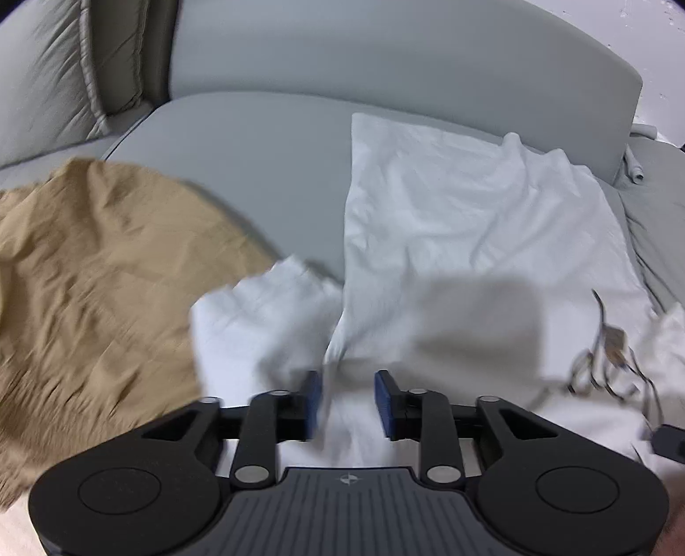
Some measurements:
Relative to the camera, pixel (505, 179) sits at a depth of 37.2 cm.
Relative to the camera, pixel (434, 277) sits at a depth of 26.7 cm.
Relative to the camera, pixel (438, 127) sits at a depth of 44.4 cm.
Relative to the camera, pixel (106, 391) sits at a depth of 15.7 cm.
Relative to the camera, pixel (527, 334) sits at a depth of 24.4 cm.
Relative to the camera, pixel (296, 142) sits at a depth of 37.8 cm.
